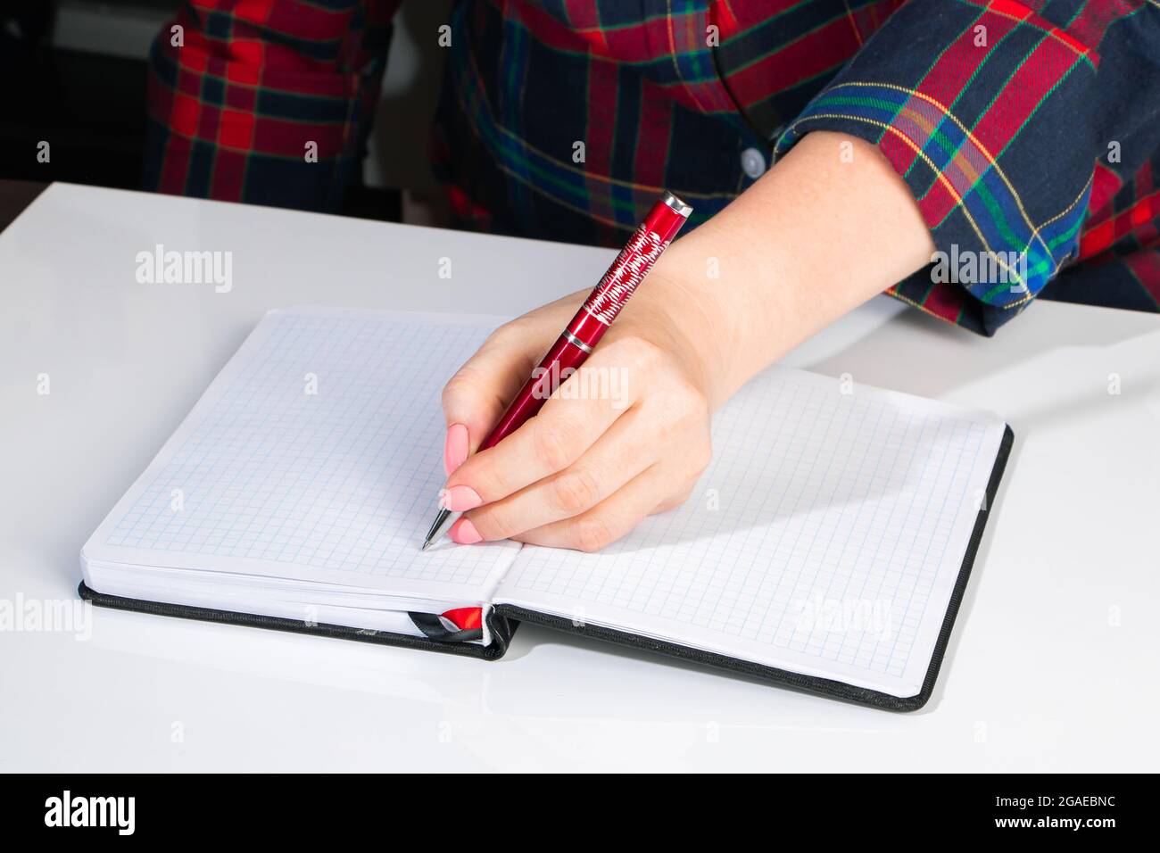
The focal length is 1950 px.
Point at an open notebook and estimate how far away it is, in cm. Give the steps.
Position in the image: (692, 579)
Edge pixels: (136, 489), (971, 551)
Apparent size = √((971 - 136)² + (551 - 489)²) = 837 px
Actual size ≈ 27.4 cm
Distance = focal length × actual size / apparent size = 1950 × 27.4 / 837 = 63.8 cm
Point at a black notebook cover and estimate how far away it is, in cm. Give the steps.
Position in the image: (517, 614)
Edge pixels: (92, 600), (955, 614)
Apparent size = √((955 - 92)² + (614 - 600)²) = 863 px
Actual size ≈ 26.7 cm
Distance = focal length × actual size / apparent size = 1950 × 26.7 / 863 = 60.3 cm
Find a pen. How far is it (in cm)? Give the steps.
Position in the image: (587, 324)
Edge pixels: (424, 547), (681, 202)
Apparent size = √((681 - 424)² + (547 - 202)²) = 430 px
Actual size ≈ 13.7 cm
Distance = focal length × actual size / apparent size = 1950 × 13.7 / 430 = 62.1 cm
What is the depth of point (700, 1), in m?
0.801
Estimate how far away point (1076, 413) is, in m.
0.714
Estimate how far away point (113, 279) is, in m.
0.795
